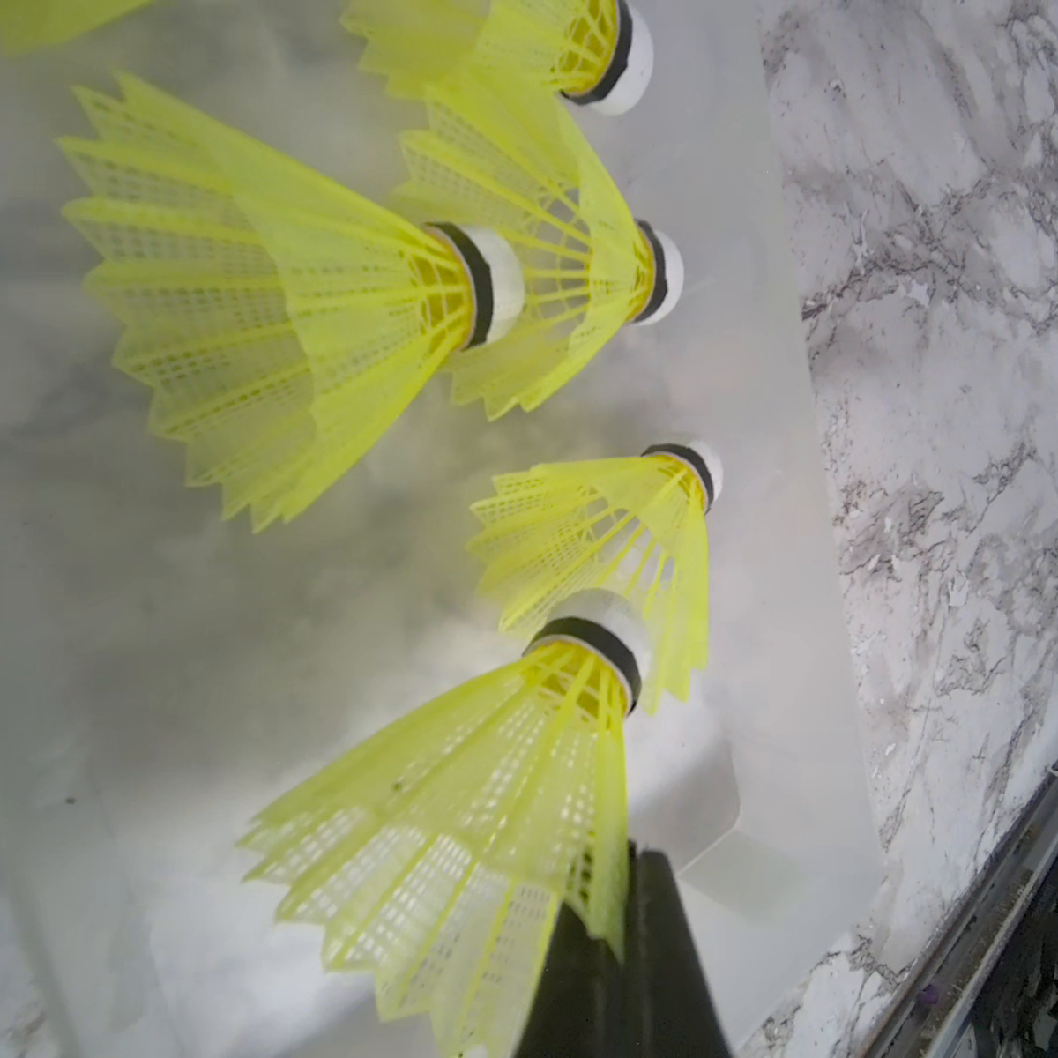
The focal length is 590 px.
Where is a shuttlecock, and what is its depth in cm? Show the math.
Pixel: (568, 46)
Edge pixels: (362, 57), (653, 57)
Size in pixels = 653 - 362 = 291 px
Real size ≈ 7.2 cm
Distance = focal length · real size / size in pixels = 590 · 7.2 / 291 = 14.6 cm
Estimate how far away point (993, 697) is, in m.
0.362
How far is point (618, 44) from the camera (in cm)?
14.6
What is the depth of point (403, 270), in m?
0.106
